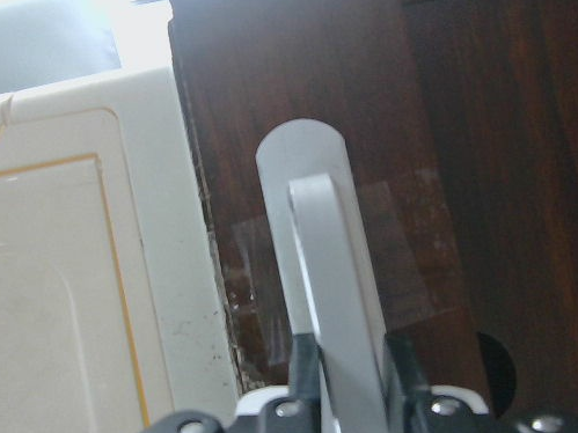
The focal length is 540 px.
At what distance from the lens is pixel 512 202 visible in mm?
220

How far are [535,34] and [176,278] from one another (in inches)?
7.17

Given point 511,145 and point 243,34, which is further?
point 511,145

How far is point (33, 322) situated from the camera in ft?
0.754

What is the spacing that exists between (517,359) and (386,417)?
0.317 ft

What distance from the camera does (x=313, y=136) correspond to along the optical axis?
0.563ft

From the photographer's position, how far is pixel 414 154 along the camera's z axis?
0.583ft

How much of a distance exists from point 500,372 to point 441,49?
135 mm

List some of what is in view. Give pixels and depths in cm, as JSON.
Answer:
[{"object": "handle", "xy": [322, 258], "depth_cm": 14.6}]

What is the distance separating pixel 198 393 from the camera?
22.3 cm

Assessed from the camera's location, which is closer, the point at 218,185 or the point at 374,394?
the point at 374,394

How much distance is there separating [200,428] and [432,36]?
0.185m

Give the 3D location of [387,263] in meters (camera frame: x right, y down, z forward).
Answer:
(0.032, 0.015, 0.175)

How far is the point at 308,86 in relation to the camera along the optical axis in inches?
7.05

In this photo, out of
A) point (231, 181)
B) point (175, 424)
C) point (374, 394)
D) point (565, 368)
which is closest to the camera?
point (175, 424)

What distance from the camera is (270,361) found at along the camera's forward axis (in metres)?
0.175

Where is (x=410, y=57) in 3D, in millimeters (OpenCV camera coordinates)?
(41, -53, 180)

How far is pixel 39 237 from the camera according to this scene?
23.2 cm
